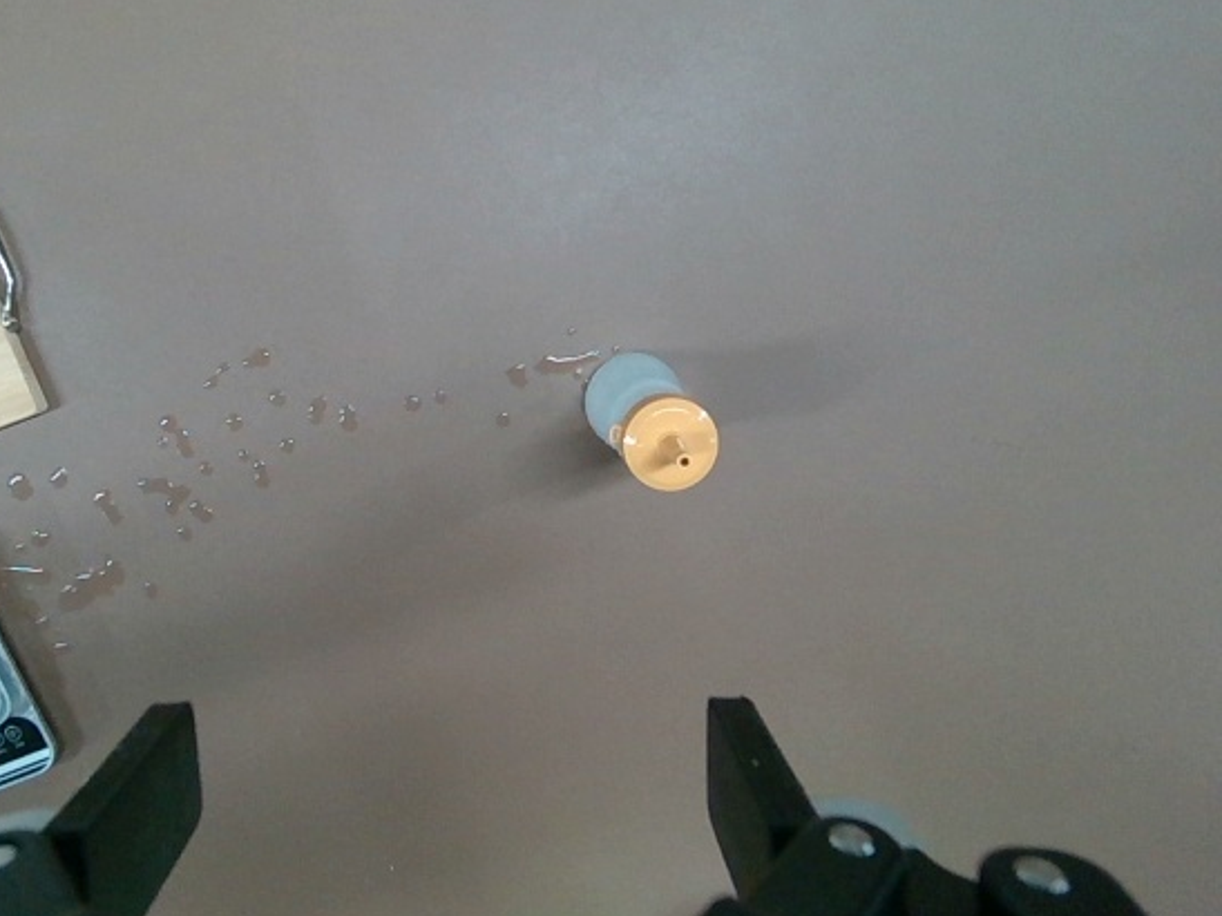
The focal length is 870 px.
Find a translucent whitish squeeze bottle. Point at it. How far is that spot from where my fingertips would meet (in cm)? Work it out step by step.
Where the fingertips would meet: at (455, 711), depth: about 16.4 cm
Translucent whitish squeeze bottle: at (644, 414), depth: about 47.8 cm
Ahead = object depth - fingertip depth = 47.8 - 16.4 = 31.4 cm
Right of the fingertips: about 8.4 cm
Down from the fingertips: about -5.0 cm
Total distance = sqrt(ahead^2 + right^2 + down^2) = sqrt(31.4^2 + 8.4^2 + (-5.0)^2) = 32.9 cm
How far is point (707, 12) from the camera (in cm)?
59.5
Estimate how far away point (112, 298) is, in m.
0.626
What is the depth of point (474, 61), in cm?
60.0
